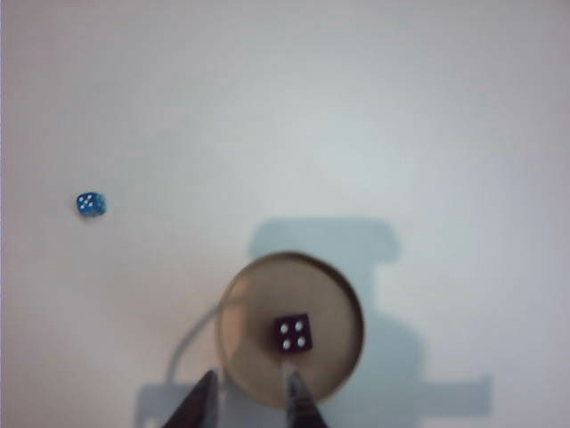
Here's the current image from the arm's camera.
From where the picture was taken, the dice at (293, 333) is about 5.5 in away.
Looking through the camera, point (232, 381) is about 9.0 in away.
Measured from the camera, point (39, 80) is 10.8 in away.
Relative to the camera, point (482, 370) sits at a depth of 9.1 in.
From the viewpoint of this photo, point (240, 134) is 10.5 in away.
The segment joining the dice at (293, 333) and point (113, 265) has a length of 5.9 in.
